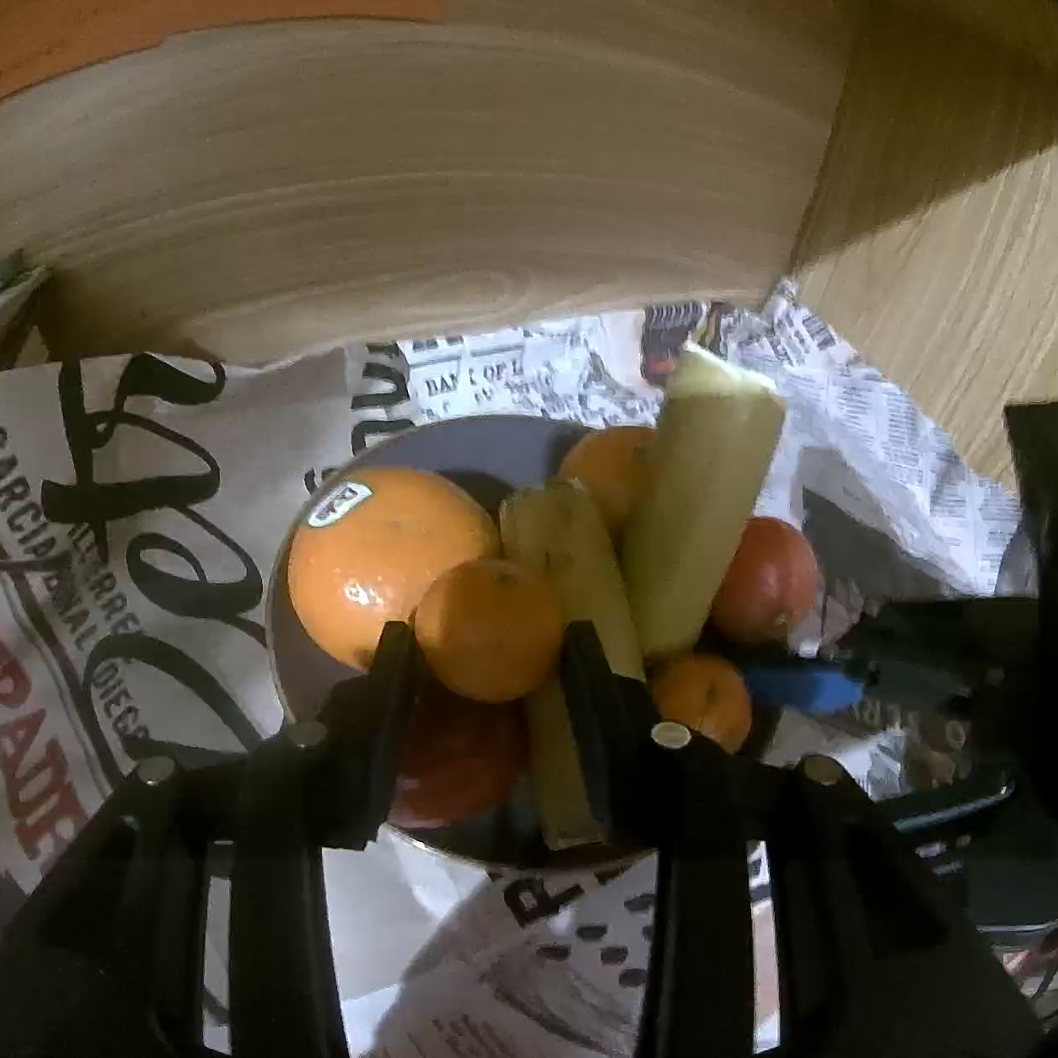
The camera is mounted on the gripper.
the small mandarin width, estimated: 3.2 cm
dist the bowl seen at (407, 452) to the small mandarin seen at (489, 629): 13.5 cm
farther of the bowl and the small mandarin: the bowl
